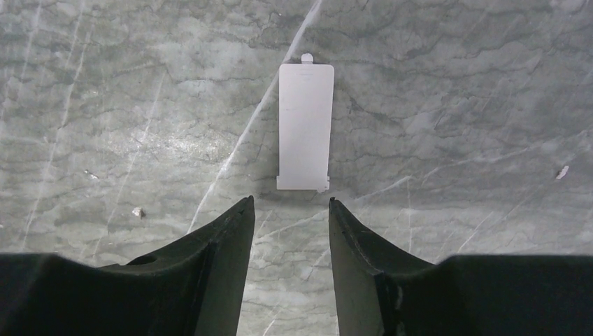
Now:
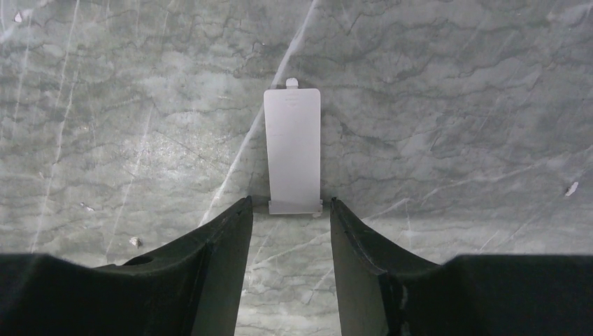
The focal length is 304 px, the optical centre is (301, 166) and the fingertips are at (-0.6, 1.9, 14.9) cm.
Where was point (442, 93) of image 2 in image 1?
[448, 73]
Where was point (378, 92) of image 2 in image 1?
[388, 69]
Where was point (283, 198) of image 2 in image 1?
[291, 171]
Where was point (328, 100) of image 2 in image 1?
[339, 74]
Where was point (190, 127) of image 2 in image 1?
[202, 95]
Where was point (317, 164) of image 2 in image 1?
[326, 141]
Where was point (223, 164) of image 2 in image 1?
[232, 134]
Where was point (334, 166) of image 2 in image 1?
[341, 141]
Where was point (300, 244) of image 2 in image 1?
[303, 219]
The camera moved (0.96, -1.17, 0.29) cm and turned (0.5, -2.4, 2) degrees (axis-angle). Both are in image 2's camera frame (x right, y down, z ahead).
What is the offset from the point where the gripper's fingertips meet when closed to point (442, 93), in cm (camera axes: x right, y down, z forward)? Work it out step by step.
Same point in image 1: (448, 73)
Lens distortion: small
With the camera's turn undone = (448, 73) rotated by (-0.5, 2.4, -2) degrees = (460, 69)
Shift in y = 69 - 93 = -24 px
Pixels from centre = 69 - 166 = -97 px
Depth = (focal length · move down - pixels from centre · move ahead) / shift = (304 · (-1.17) - (-97) · 0.29) / (-24) = (-355.68 - (-28.13)) / (-24) = -327.55 / (-24) = 13.6 cm
Right of the camera = (x - centre x) · depth / focal length = (442 - 301) · 13.6 / 304 = 6.3 cm
Down from the camera = (y - centre y) · depth / focal length = (93 - 166) · 13.6 / 304 = -3.3 cm
Offset = (right, down, depth) - fingertips = (6.3, -3.3, 13.6) - (-0.6, 1.9, 14.9) = (6.9, -5.2, -1.3) cm
Between the fingers? no
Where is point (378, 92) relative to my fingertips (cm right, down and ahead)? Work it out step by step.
Same point in image 1: (388, 69)
Lens distortion: small
With the camera's turn undone = (388, 69) rotated by (-0.5, 2.4, -2) degrees = (398, 67)
Shift in y = 67 - 92 = -25 px
Pixels from centre = 67 - 166 = -99 px
Depth = (focal length · move down - pixels from centre · move ahead) / shift = (304 · (-1.17) - (-99) · 0.29) / (-25) = (-355.68 - (-28.71)) / (-25) = -326.97 / (-25) = 13.1 cm
Right of the camera = (x - centre x) · depth / focal length = (378 - 301) · 13.1 / 304 = 3.3 cm
Down from the camera = (y - centre y) · depth / focal length = (92 - 166) · 13.1 / 304 = -3.2 cm
Offset = (right, down, depth) - fingertips = (3.3, -3.2, 13.1) - (-0.6, 1.9, 14.9) = (3.9, -5.1, -1.8) cm
Between the fingers? no
